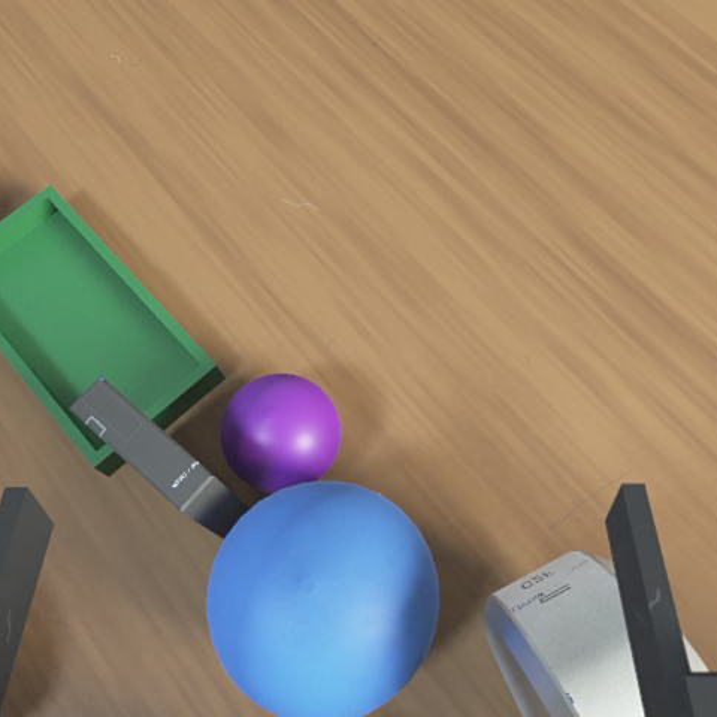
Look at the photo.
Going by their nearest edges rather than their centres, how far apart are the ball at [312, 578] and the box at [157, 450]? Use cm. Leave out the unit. 0.6
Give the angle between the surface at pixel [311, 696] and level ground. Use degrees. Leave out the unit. 50
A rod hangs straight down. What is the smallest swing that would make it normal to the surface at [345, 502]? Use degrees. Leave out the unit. 48
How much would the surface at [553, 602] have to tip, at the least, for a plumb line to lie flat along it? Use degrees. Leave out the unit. 39
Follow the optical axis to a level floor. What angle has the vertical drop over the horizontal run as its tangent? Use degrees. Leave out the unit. 68
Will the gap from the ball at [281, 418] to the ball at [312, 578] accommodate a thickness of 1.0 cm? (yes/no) no
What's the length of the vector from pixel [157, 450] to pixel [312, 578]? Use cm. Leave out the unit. 5.7
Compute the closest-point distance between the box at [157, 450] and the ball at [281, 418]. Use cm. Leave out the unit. 0.5
